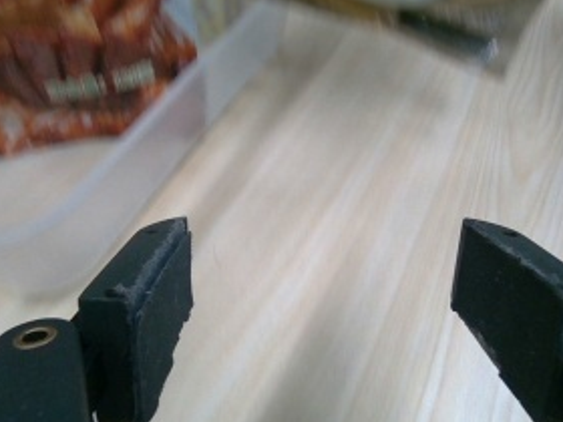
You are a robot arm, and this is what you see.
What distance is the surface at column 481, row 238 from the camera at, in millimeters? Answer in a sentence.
The distance between the lens and the surface at column 481, row 238 is 86mm.

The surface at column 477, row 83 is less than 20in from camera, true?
yes

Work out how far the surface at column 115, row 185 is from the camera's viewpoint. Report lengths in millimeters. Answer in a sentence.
The surface at column 115, row 185 has a depth from the camera of 155mm.

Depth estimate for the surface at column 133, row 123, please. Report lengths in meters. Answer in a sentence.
The surface at column 133, row 123 appears at a camera distance of 0.208m.

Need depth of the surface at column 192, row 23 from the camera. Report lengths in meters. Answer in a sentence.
The camera is separated from the surface at column 192, row 23 by 0.179m.

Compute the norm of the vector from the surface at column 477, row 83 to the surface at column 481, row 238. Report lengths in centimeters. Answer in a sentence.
The 3D distance between the surface at column 477, row 83 and the surface at column 481, row 238 comes to 21.6cm.

